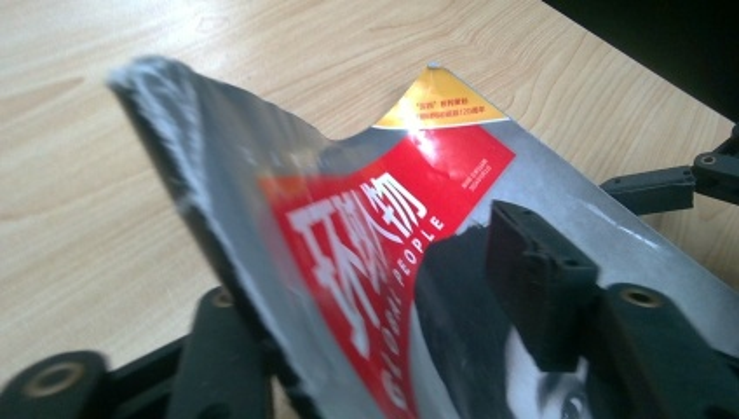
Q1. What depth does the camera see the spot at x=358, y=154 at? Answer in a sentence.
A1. In this image, the depth of the spot at x=358, y=154 is roughly 7.1 in.

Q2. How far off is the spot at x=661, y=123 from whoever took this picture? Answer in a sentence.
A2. The spot at x=661, y=123 is at a depth of 10.3 in.

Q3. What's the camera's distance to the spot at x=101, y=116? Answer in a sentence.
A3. From where the picture was taken, the spot at x=101, y=116 is about 6.6 in away.

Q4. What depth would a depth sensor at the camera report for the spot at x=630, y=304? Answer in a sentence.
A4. From the viewpoint of this photo, the spot at x=630, y=304 is 2.5 in away.

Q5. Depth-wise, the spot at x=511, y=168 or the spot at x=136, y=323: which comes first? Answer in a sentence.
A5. Of the spot at x=136, y=323 and the spot at x=511, y=168, the one nearer the lens is the spot at x=136, y=323.

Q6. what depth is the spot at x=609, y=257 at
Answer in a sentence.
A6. Measured from the camera, the spot at x=609, y=257 is 6.8 in away.

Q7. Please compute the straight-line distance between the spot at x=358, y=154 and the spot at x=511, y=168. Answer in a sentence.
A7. The straight-line distance between the spot at x=358, y=154 and the spot at x=511, y=168 is 3.0 in.

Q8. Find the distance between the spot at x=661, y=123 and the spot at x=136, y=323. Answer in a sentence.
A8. The straight-line distance between the spot at x=661, y=123 and the spot at x=136, y=323 is 12.9 in.

